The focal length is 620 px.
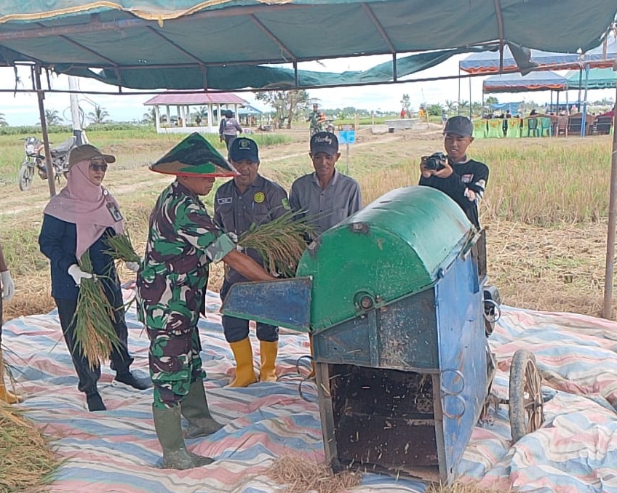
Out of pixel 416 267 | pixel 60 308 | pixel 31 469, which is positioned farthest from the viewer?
pixel 60 308

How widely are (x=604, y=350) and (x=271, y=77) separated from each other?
3519mm

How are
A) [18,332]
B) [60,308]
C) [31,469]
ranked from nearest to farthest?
1. [31,469]
2. [60,308]
3. [18,332]

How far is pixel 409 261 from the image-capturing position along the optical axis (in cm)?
238

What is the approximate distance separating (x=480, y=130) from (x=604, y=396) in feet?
72.4

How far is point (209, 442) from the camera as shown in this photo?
3179 mm

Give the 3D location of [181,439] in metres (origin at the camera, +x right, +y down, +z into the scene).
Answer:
(-0.61, 0.93, 2.99)

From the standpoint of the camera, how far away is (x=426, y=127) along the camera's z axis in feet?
105

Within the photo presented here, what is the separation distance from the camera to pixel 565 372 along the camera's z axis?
3927 mm

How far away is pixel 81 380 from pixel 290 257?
1.61 metres

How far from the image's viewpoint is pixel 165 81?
571cm

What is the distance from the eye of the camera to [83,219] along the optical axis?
3.59 metres

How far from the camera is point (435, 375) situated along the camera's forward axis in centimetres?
245

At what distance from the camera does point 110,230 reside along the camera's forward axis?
3.75 m

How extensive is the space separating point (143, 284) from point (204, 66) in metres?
3.12

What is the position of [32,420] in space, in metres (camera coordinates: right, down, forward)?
(-1.49, 0.94, 3.34)

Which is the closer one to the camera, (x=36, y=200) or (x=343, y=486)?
(x=343, y=486)

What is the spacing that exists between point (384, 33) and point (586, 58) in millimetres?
2434

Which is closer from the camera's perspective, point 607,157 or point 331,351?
point 331,351

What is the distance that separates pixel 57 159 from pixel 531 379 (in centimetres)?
1329

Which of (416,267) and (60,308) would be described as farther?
(60,308)

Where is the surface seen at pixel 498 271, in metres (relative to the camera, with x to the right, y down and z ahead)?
(2.13, 0.28, 6.94)

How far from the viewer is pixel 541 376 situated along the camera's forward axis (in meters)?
3.93
